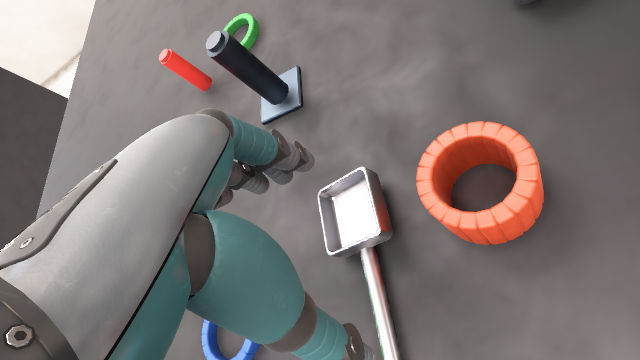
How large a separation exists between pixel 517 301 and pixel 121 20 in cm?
81.2

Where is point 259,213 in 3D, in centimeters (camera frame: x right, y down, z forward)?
(-5.7, 3.1, 34.3)

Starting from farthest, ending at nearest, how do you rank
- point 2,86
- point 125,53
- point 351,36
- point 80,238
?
point 2,86 → point 125,53 → point 351,36 → point 80,238

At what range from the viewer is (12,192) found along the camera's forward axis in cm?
206.1

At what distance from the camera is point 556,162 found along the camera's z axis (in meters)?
0.222

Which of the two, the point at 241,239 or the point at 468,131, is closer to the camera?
the point at 241,239

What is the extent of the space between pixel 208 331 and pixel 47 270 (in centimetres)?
27.3

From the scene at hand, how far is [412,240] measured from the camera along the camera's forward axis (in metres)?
0.255

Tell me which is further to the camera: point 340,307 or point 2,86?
point 2,86

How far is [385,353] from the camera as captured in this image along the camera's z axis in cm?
22.9

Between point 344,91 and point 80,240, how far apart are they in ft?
0.937

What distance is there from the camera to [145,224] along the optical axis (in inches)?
3.28

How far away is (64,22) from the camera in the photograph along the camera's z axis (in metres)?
3.113

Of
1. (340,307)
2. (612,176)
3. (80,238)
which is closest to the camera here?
(80,238)

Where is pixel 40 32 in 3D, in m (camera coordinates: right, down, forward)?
(-2.440, -1.288, 3.184)

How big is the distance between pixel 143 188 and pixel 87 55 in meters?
0.841

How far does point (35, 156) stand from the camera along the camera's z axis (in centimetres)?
221.5

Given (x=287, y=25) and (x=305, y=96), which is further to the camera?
(x=287, y=25)

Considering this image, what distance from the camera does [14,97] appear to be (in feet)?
7.262

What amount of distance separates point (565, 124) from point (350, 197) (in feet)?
0.491

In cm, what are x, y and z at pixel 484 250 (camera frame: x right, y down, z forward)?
(10.3, 4.4, 22.8)

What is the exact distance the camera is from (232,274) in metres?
0.096
